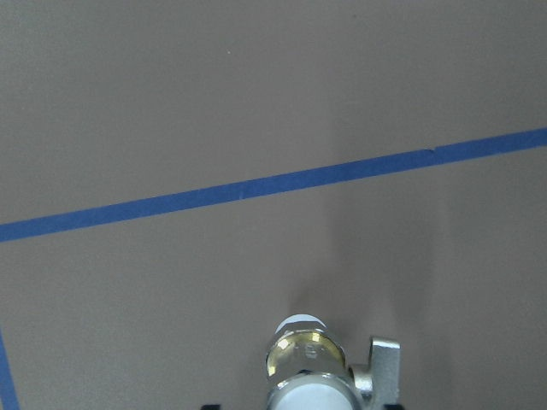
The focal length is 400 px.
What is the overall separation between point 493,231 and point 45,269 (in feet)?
0.859

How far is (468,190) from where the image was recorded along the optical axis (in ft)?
0.742

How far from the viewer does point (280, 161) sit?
0.225 m

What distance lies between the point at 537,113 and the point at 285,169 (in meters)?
0.144

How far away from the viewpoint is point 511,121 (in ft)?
0.728

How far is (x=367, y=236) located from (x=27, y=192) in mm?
197

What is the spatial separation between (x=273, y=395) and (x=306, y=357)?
24mm

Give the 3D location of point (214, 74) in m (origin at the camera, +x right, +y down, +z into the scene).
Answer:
(-0.033, -0.074, 0.221)

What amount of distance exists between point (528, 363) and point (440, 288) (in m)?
0.072

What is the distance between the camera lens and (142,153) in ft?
0.741

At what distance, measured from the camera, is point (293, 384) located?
15.3 centimetres

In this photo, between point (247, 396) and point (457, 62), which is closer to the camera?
point (457, 62)

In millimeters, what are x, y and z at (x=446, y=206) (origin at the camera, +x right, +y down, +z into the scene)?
(99, 0, 227)

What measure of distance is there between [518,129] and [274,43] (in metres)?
0.145

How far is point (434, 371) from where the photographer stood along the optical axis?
237 mm

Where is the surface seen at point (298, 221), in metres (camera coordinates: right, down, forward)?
(0.015, 0.009, 0.229)

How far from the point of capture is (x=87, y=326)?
0.776 feet

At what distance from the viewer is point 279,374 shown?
0.165 meters

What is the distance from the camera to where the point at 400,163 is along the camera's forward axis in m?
0.225

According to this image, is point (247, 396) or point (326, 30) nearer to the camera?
point (326, 30)
